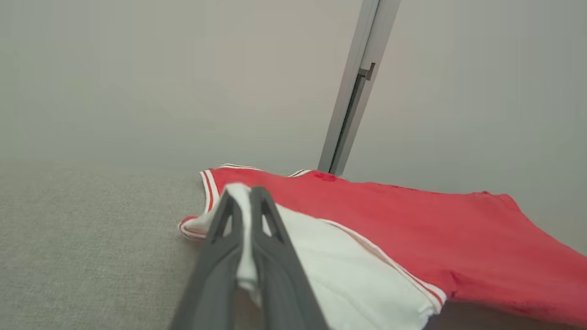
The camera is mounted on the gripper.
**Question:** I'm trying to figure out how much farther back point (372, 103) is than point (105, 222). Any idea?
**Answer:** 419 mm.

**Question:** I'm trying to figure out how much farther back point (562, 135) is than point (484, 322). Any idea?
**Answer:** 533 mm.

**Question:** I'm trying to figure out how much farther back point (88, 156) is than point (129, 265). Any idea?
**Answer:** 404 mm.

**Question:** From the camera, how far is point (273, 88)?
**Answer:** 638 mm.

